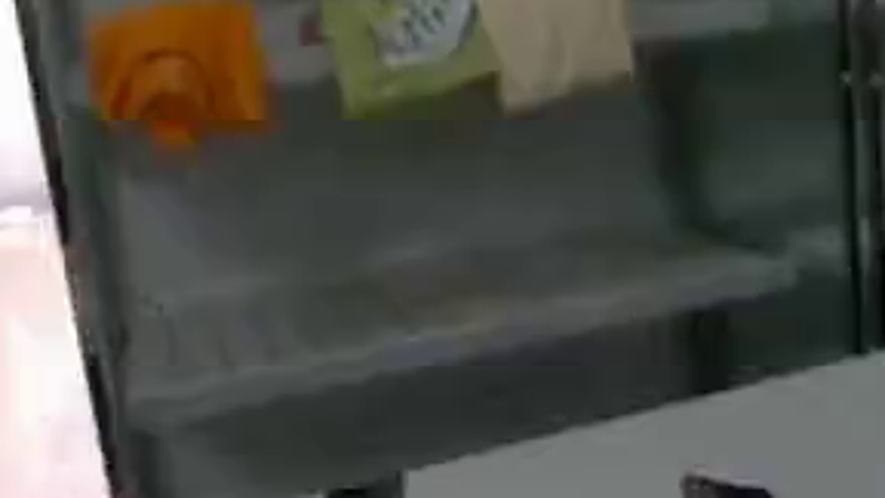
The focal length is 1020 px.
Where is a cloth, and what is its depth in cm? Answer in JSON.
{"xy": [179, 78], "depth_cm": 110.2}
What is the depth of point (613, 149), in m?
1.710
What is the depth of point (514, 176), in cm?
166.5
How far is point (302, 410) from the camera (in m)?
1.561
